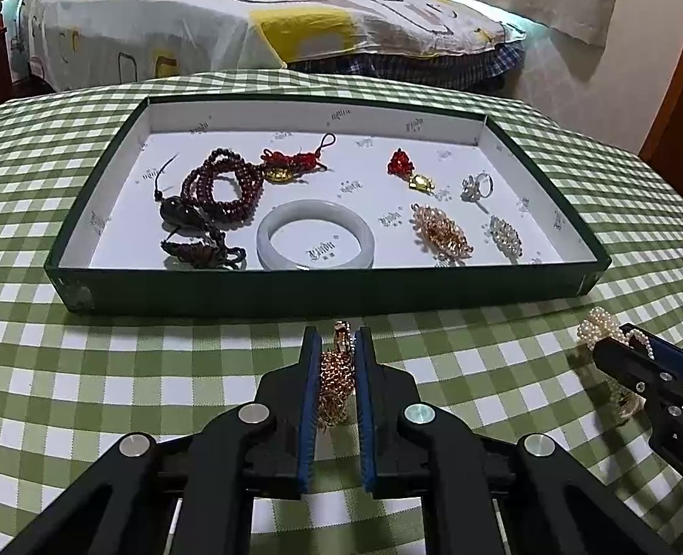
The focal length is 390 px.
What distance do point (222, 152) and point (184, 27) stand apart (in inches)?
17.09

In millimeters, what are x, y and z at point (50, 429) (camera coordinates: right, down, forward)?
(-129, 72, 126)

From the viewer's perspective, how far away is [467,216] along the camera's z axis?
10.84 inches

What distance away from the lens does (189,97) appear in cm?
28.7

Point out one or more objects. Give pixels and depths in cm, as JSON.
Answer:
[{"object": "tablecloth", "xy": [25, 373], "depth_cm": 13.9}]

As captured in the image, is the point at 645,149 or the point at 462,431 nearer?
the point at 462,431

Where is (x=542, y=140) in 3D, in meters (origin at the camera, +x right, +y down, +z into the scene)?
(0.260, -0.172, 0.426)

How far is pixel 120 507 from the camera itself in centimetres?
4.8

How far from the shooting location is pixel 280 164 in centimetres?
27.3

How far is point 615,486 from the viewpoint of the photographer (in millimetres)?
140

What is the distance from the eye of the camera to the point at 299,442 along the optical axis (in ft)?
0.239

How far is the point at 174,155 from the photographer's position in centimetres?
27.8

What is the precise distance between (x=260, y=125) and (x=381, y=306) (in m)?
0.212

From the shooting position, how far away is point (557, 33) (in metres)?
1.221

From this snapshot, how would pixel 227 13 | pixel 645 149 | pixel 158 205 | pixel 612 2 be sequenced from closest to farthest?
pixel 158 205
pixel 227 13
pixel 612 2
pixel 645 149

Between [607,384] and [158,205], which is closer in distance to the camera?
[607,384]

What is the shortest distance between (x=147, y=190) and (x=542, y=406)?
0.283m

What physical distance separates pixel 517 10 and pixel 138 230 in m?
1.698
